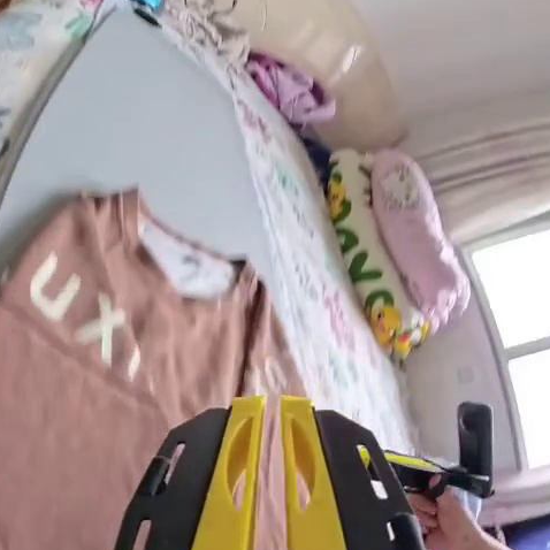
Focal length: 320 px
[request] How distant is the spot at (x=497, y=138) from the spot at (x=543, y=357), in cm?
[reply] 113.8
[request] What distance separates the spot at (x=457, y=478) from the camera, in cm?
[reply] 26.3
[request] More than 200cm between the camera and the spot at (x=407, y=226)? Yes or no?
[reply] no
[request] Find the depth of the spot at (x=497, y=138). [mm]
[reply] 1454
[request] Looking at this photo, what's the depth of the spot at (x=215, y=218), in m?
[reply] 0.448
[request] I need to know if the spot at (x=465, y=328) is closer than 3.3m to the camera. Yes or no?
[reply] yes
